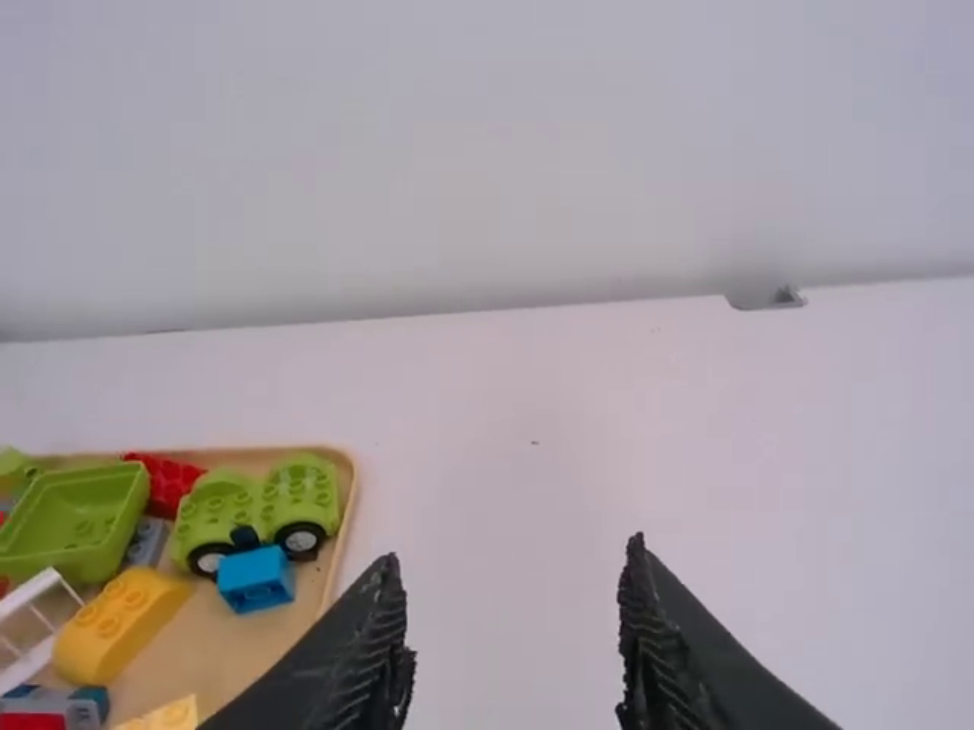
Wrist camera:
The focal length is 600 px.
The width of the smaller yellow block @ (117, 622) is 0.035 meters.
